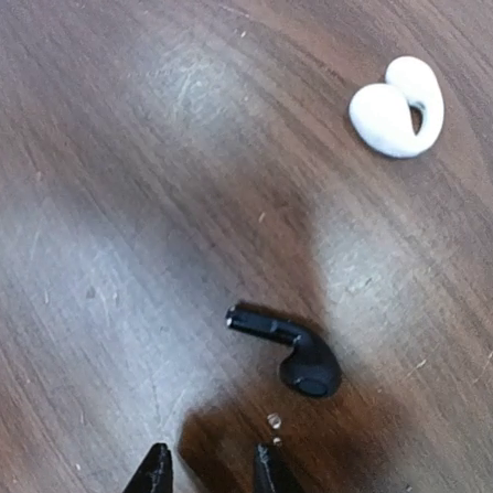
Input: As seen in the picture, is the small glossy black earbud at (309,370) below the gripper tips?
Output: No.
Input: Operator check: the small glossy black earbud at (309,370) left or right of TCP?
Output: Right, that's it.
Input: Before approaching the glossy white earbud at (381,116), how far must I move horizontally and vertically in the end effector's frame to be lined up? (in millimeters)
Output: You'd move 39 millimeters right and 87 millimeters up.
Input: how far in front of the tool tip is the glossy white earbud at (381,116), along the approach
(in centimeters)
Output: Looks like 2.1 centimeters.
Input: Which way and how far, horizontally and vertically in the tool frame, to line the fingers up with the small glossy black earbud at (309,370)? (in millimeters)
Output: You'd move 23 millimeters right and 29 millimeters up.
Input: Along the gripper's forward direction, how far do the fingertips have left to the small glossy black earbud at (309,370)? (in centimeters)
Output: Approx. 0.5 centimeters.
